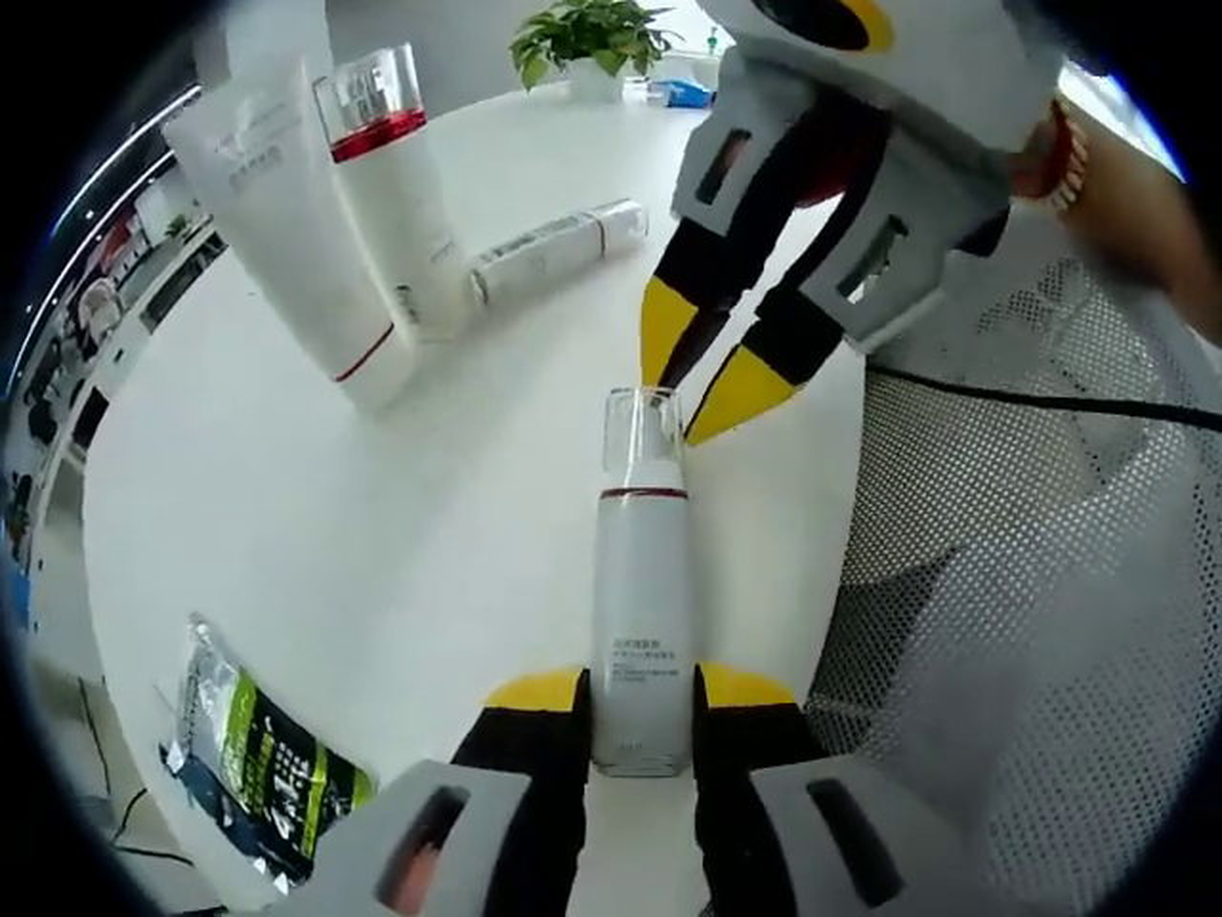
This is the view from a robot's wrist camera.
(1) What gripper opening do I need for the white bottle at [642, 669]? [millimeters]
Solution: 26 mm
